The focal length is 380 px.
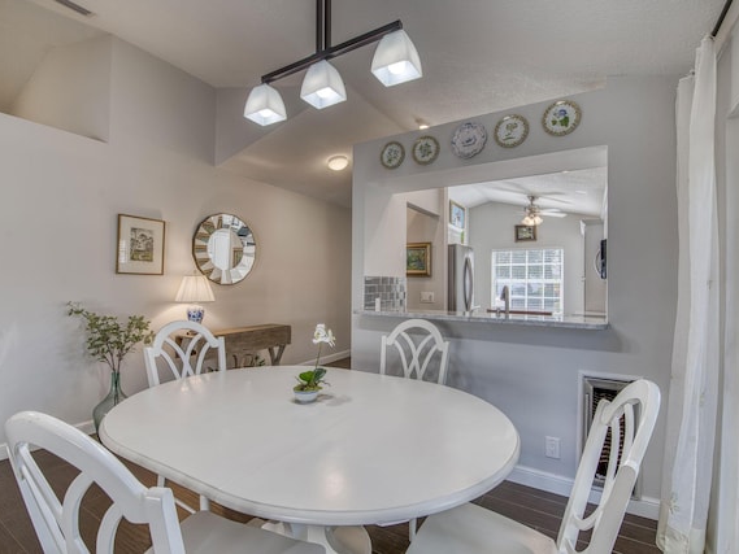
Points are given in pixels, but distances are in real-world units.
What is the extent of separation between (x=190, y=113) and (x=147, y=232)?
1257 millimetres

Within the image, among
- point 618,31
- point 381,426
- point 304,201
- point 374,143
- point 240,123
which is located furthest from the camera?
point 304,201

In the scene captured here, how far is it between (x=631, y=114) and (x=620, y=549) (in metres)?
2.16

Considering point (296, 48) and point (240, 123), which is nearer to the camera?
point (296, 48)

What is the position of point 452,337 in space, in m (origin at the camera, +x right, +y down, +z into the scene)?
(0.56, 0.42, 2.61)

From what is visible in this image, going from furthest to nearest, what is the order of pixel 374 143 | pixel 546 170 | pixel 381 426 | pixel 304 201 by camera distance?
pixel 304 201
pixel 374 143
pixel 546 170
pixel 381 426

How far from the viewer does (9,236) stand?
2.58 m

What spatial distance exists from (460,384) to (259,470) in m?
1.84

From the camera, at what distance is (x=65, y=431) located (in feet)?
2.19

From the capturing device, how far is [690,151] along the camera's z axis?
1.63m

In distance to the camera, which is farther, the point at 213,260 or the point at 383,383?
the point at 213,260

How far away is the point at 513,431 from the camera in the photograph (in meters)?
1.26

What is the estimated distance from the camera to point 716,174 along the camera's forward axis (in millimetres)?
1636

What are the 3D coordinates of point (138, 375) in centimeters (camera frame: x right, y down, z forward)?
(-201, 86, 333)

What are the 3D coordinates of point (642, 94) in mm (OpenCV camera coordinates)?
(1454, -976, 2055)

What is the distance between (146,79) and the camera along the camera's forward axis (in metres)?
3.30

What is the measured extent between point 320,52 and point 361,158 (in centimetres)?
143

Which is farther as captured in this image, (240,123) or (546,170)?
(240,123)

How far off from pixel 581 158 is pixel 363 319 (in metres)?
1.85

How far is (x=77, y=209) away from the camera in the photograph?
291 cm

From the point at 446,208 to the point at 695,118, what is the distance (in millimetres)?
3260

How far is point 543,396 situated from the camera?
2304mm

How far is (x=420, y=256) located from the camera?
4824 millimetres
